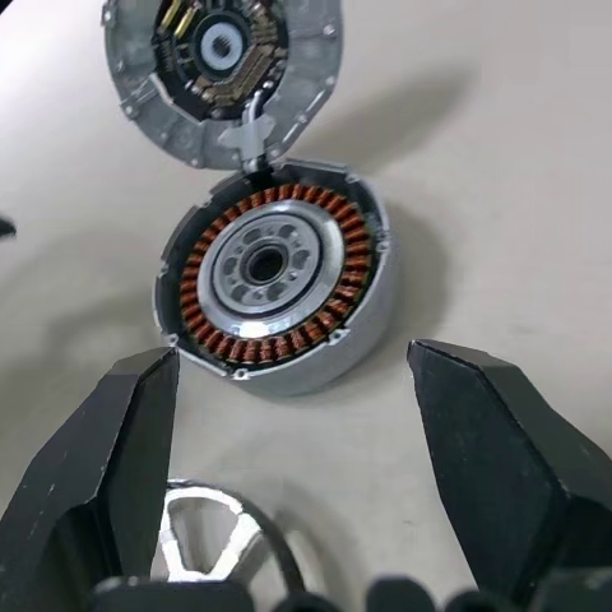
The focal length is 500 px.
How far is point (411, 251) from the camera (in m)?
0.179
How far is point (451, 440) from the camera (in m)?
0.086
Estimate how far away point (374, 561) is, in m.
0.143
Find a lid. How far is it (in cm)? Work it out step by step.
Pixel: (221, 79)
Opposite edges: (116, 84), (334, 84)
Apparent size = 334 − 116 = 218 px
Actual size ≈ 8.5 cm
Distance = focal length × actual size ÷ apparent size = 500 × 8.5 ÷ 218 = 19.5 cm
